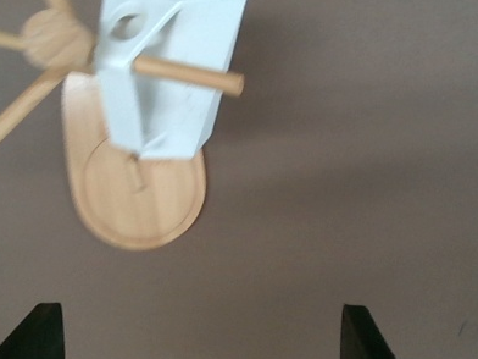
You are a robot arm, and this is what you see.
[INFO] the rack @ <135, 197> lateral offset from jaws: 90 millimeters to the left
[INFO] measured depth of the rack @ <135, 197>: 494 millimeters
